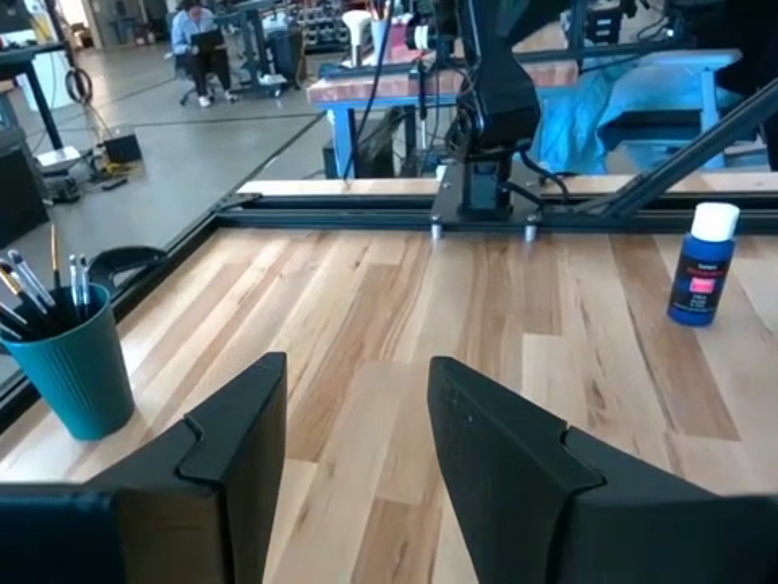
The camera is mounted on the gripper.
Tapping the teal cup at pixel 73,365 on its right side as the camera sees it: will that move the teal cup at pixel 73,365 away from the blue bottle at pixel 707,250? yes
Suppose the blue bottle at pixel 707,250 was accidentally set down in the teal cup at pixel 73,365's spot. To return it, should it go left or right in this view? right
